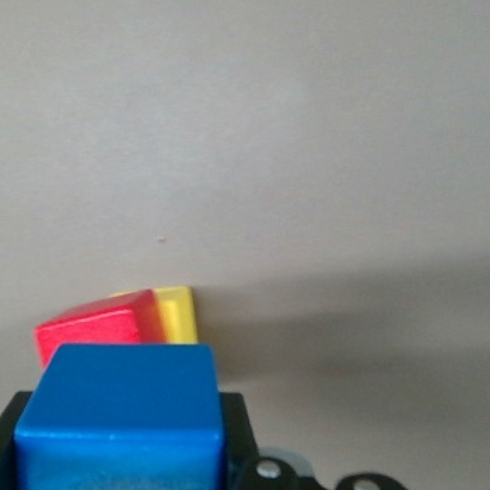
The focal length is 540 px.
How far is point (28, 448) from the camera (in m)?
0.126
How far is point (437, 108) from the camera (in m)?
0.300
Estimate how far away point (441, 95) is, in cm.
29.9
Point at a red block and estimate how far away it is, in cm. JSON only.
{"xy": [125, 318], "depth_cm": 24.1}
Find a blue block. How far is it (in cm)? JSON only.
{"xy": [118, 433], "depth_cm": 12.8}
